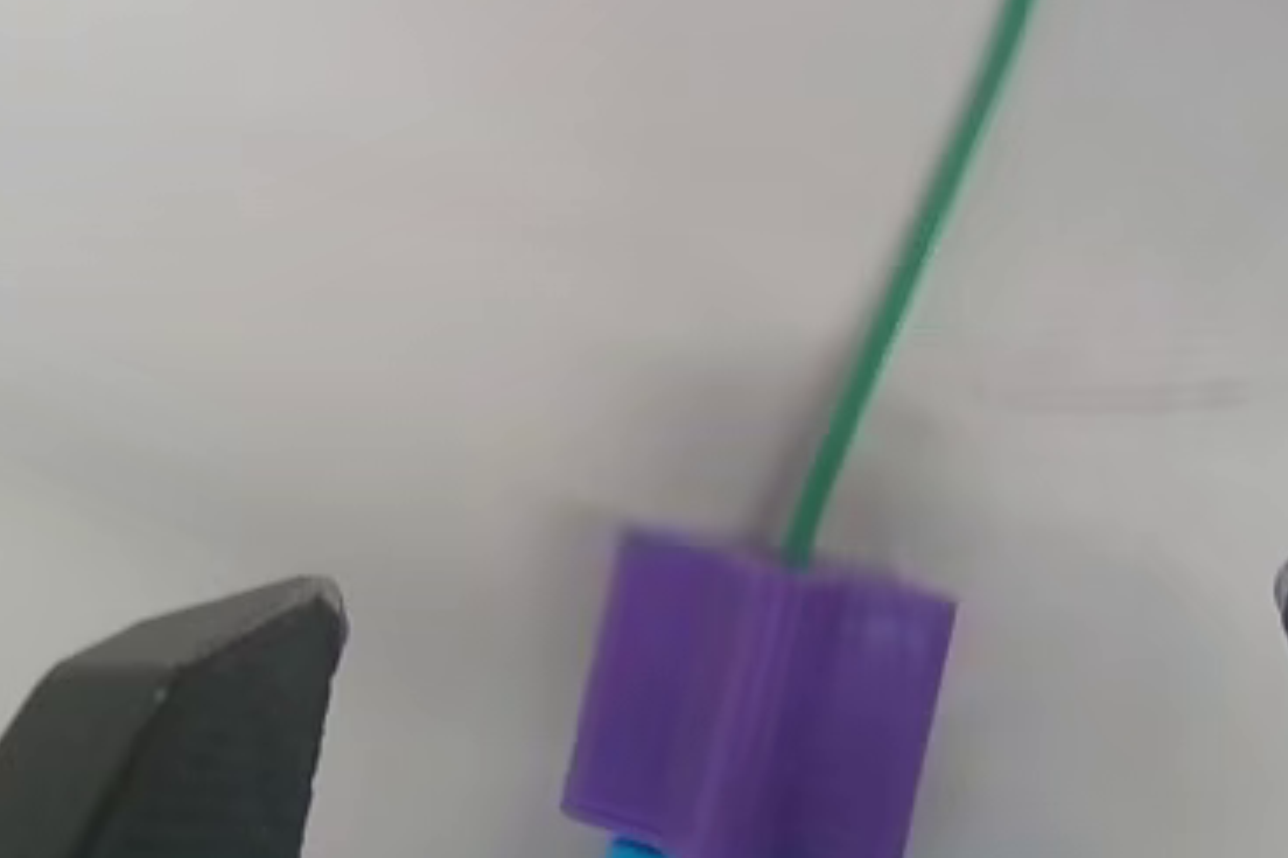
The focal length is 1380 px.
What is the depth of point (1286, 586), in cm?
10.0
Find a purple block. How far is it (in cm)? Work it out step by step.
Location: (764, 698)
Edge pixels: (590, 689), (922, 758)
Size in pixels = √((922 − 590)² + (758 − 689)²) = 339 px
Physical size ≈ 2.9 cm
Depth = focal length × physical size / size in pixels = 1380 × 2.9 / 339 = 11.8 cm
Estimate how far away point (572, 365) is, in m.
0.14
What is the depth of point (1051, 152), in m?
0.13
